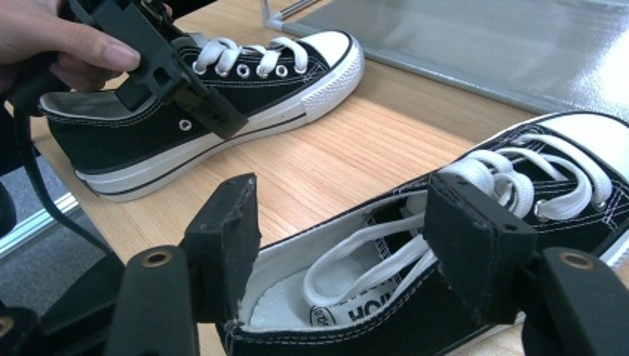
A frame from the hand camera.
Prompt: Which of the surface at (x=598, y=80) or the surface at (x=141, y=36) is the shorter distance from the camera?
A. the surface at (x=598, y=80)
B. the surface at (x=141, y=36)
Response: B

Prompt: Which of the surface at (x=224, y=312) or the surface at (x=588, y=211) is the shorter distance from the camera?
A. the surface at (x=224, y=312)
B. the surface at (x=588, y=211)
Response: A

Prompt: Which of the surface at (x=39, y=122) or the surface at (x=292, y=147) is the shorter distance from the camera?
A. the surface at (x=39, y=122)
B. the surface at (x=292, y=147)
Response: B

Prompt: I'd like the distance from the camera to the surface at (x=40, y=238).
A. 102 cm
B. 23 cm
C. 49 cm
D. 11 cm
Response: A

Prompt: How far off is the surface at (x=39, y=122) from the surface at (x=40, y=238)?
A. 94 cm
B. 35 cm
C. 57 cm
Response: A

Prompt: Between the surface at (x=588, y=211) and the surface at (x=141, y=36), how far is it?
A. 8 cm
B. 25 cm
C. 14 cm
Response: B

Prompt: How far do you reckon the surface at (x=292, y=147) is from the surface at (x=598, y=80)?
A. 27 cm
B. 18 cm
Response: A

